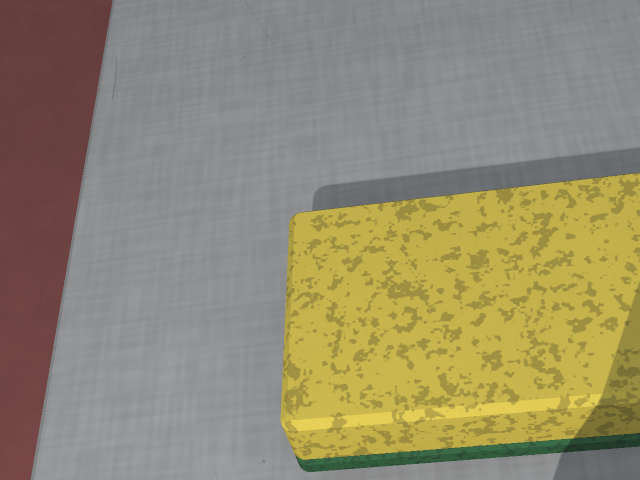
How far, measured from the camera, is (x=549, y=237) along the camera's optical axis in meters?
0.28

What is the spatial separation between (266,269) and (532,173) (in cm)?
8.9

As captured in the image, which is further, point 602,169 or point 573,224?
point 602,169

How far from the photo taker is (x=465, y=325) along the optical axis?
0.27 m

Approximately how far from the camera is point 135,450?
294 mm

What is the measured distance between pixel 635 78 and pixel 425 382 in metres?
0.15

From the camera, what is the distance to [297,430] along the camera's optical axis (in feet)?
0.86

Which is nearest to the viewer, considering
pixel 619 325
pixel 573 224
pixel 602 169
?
pixel 619 325

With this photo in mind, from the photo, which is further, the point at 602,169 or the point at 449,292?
the point at 602,169

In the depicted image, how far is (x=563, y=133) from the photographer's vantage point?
1.113 feet

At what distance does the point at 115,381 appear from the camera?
12.24 inches

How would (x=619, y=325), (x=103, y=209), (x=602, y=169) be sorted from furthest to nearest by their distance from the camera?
1. (x=103, y=209)
2. (x=602, y=169)
3. (x=619, y=325)

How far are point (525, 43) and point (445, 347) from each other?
146mm

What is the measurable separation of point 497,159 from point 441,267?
6.8cm

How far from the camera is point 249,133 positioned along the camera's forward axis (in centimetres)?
36.8

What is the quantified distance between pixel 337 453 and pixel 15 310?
3.844 ft

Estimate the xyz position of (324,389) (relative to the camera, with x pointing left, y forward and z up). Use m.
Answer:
(-0.001, 0.266, -0.038)

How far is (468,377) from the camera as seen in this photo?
26.0 centimetres

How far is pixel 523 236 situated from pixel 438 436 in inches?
2.36

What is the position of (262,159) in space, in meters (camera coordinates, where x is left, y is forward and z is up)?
(0.020, 0.358, 0.027)

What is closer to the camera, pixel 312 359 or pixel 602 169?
pixel 312 359

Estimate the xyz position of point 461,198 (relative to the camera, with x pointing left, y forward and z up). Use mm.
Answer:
(-40, 297, 12)

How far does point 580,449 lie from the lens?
0.27m
